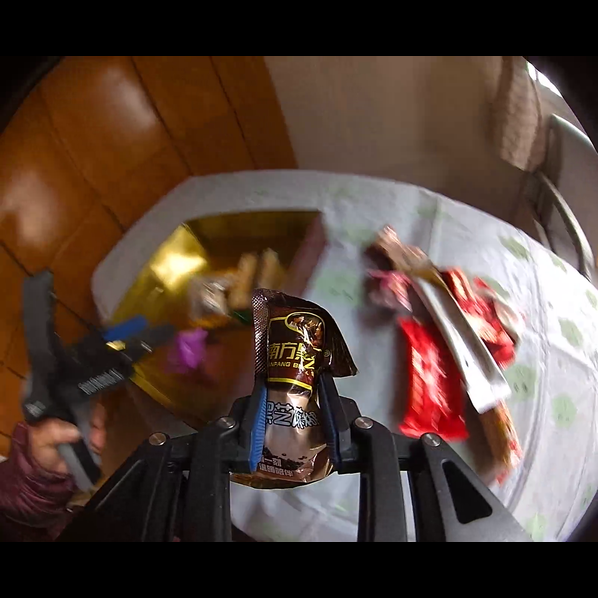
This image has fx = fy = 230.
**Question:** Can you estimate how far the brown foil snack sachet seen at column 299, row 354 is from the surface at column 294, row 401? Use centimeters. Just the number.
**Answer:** 2.2

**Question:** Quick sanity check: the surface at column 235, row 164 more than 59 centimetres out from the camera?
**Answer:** yes

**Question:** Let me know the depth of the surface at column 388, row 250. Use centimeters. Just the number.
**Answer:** 24.7

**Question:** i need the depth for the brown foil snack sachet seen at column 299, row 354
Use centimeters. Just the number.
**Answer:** 10.4

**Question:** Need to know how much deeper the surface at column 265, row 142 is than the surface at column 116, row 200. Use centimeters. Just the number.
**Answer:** 46.3

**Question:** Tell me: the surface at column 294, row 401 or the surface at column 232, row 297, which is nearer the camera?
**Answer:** surface at column 294, row 401

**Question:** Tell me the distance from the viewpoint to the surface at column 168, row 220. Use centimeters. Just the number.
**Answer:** 52.7

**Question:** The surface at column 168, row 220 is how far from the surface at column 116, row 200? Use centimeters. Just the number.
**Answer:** 37.0

